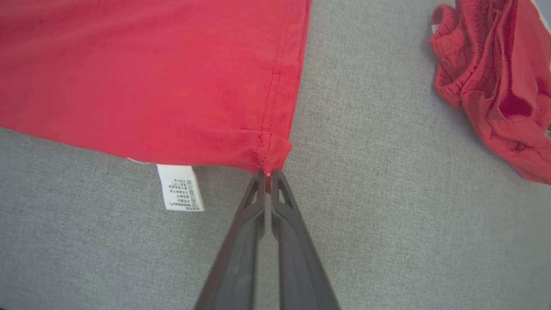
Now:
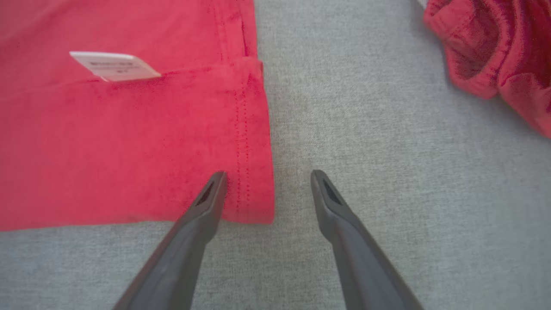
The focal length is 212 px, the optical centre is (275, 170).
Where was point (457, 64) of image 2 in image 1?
[441, 78]
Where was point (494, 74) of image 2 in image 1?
[461, 86]
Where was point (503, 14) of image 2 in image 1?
[478, 49]
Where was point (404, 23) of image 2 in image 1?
[417, 40]
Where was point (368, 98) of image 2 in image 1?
[377, 77]
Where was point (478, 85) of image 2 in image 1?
[449, 91]
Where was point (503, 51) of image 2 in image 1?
[470, 72]
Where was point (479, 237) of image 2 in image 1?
[419, 189]
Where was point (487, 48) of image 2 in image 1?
[463, 71]
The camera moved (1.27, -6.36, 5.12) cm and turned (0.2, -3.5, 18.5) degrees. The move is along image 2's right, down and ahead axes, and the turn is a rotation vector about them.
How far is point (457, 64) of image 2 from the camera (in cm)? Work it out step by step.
Match in image 1: (441, 78)
Lens distortion: too large to triangulate
Depth ≈ 13.3 cm
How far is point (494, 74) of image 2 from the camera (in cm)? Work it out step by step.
Match in image 1: (461, 86)
Lens distortion: too large to triangulate
Depth ≈ 11.1 cm
